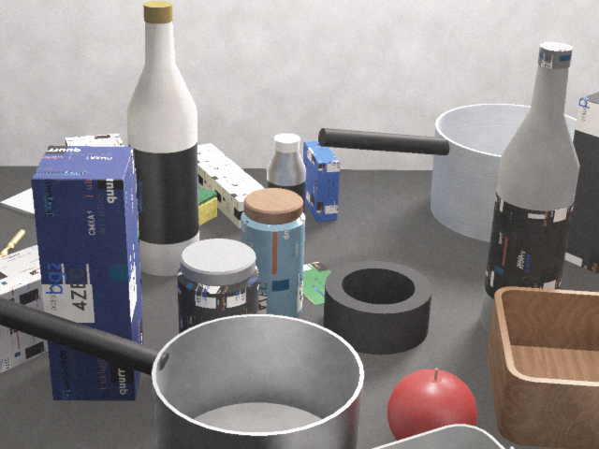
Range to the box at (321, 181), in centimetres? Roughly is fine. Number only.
124

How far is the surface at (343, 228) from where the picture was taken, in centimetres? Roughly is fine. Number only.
125

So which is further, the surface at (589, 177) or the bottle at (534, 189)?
surface at (589, 177)

